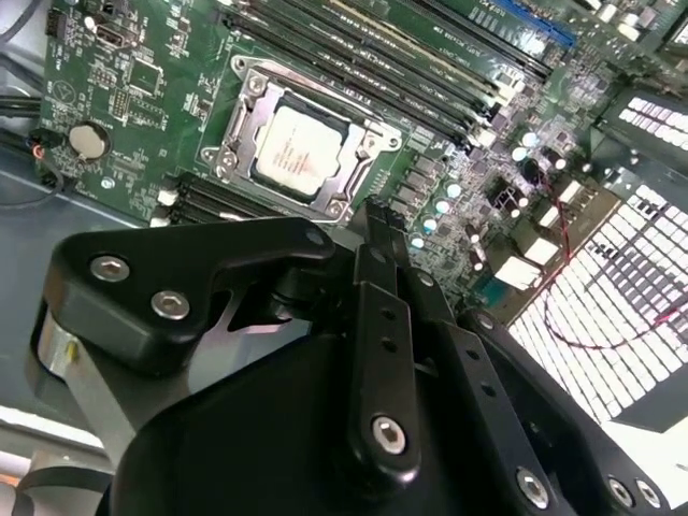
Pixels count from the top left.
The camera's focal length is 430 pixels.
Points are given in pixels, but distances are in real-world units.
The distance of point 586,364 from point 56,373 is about 213 millimeters.
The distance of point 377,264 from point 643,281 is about 147 millimeters.
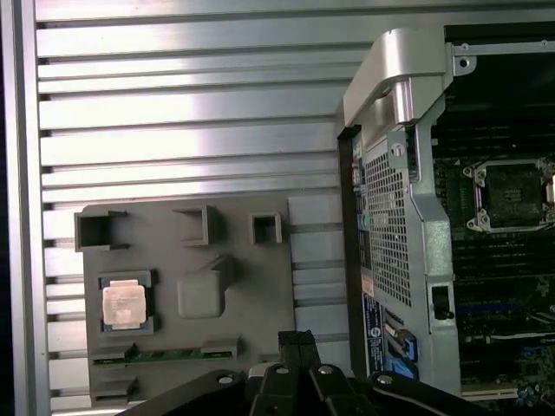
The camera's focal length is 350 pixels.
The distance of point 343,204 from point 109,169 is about 253 millimeters.
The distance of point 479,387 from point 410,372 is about 181 millimeters.
